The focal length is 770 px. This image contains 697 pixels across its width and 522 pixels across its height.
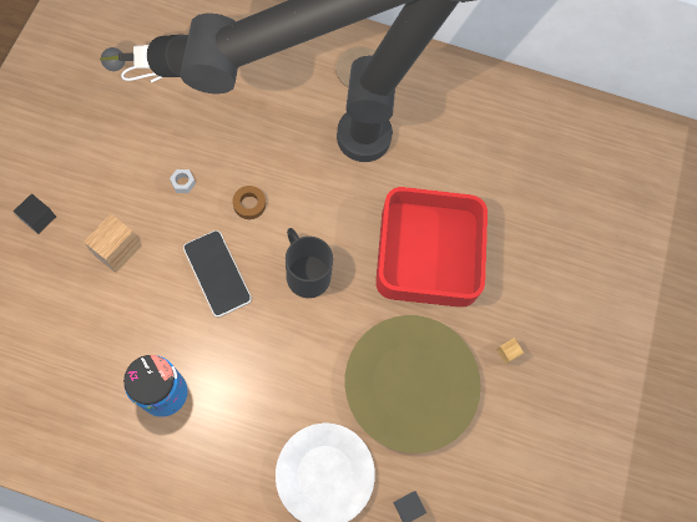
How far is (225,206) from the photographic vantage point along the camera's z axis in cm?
140.0

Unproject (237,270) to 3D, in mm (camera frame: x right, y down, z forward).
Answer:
(-195, 17, 1355)

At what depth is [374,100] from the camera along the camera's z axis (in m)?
1.238

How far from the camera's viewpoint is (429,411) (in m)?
1.304

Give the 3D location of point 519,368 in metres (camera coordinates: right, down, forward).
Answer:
(0.295, 0.185, 1.339)

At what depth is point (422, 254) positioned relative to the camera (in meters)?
1.390

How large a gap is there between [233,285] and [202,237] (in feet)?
0.352

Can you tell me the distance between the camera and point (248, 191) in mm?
1392

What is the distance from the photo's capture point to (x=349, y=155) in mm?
1429

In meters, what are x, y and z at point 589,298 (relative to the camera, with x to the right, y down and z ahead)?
(0.433, 0.067, 1.386)

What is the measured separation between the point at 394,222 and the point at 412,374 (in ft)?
0.913

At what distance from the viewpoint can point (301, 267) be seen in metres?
1.369

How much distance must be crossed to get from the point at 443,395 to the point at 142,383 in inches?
19.46

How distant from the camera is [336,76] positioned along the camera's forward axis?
1498 mm

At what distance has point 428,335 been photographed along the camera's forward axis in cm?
133.7
